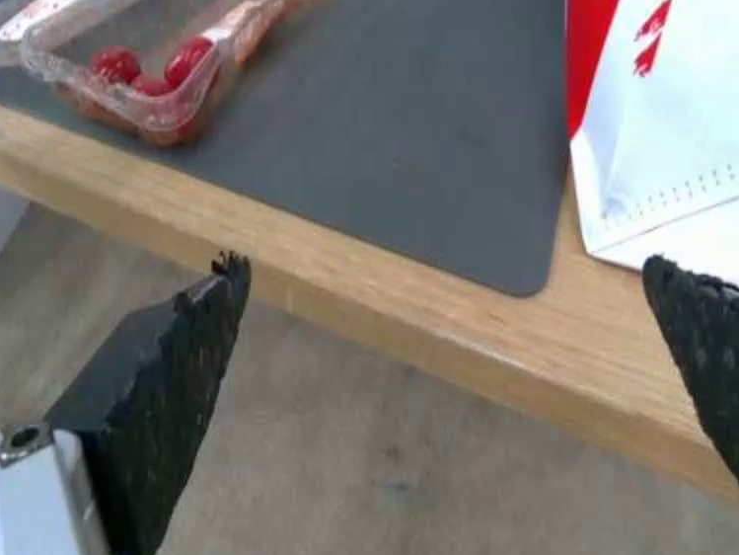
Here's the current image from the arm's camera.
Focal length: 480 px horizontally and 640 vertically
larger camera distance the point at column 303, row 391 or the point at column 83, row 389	point at column 303, row 391
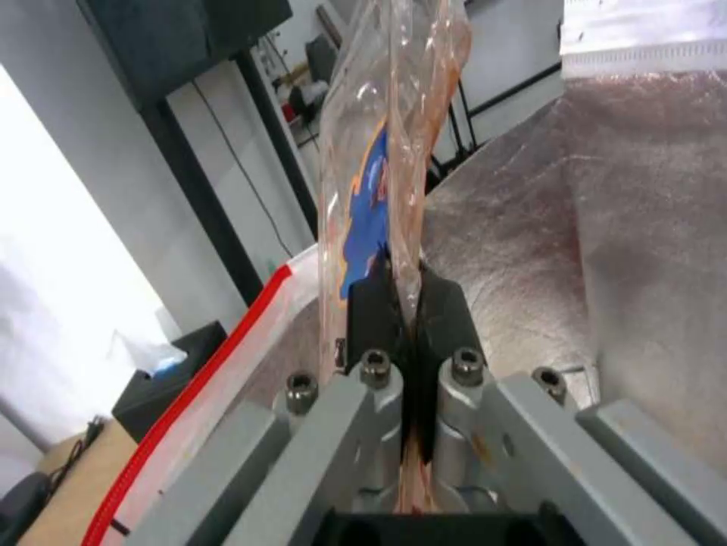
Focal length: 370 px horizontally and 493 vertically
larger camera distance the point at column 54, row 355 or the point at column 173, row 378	point at column 54, row 355
